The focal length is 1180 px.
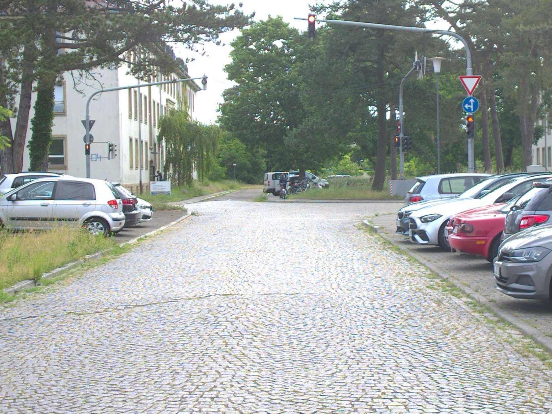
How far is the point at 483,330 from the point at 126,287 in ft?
19.9

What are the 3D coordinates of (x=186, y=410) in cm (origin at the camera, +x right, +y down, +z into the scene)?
(-58, 130, 763)

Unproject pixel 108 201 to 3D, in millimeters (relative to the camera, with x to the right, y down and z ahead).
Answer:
(-3915, -116, 27567)

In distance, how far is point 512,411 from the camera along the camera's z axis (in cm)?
761

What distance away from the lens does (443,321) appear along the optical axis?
12178 millimetres

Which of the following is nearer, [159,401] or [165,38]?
[159,401]

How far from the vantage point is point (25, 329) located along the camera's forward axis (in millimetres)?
11950

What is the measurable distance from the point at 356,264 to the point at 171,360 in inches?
410

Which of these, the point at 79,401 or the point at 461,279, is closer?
the point at 79,401

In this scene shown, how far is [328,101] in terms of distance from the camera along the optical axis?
240 ft

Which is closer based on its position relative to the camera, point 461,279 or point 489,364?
point 489,364

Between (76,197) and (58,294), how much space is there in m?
12.0

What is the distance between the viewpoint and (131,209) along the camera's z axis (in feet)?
92.2

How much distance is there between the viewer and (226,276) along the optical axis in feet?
56.8

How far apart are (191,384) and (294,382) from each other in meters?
0.74

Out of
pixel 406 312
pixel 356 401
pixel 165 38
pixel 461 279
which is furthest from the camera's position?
pixel 165 38

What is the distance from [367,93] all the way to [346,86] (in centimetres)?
228

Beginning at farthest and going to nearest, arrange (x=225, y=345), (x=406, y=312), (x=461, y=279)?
1. (x=461, y=279)
2. (x=406, y=312)
3. (x=225, y=345)

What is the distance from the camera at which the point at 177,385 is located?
27.8 feet

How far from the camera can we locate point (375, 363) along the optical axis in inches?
374

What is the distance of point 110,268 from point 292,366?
10934 millimetres

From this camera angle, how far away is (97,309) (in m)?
13.6

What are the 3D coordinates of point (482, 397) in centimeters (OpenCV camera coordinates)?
(141, 130, 812)
